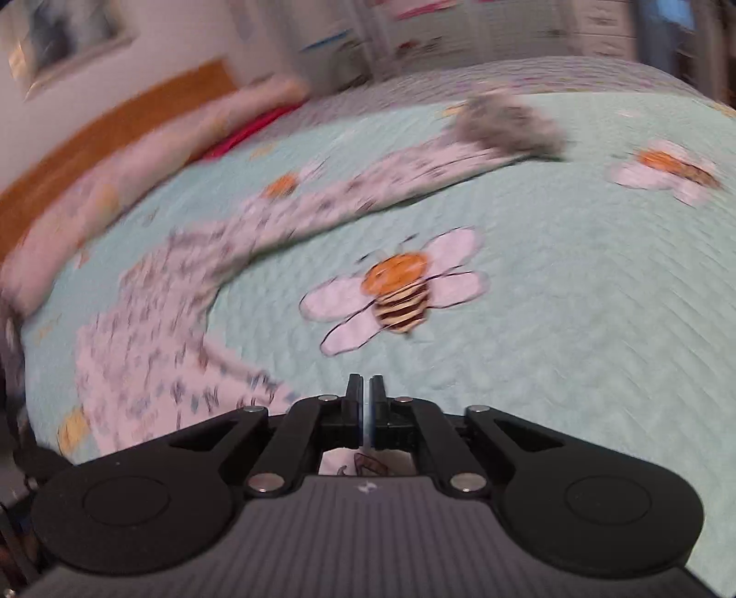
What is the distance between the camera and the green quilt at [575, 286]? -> 18.9 cm
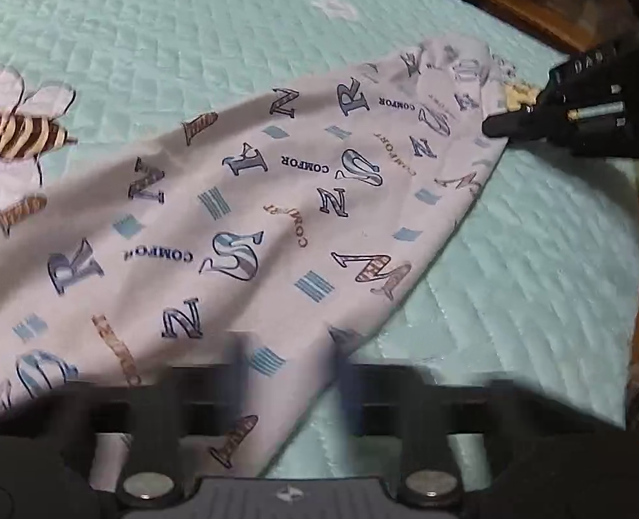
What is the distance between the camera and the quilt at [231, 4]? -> 38.0 cm
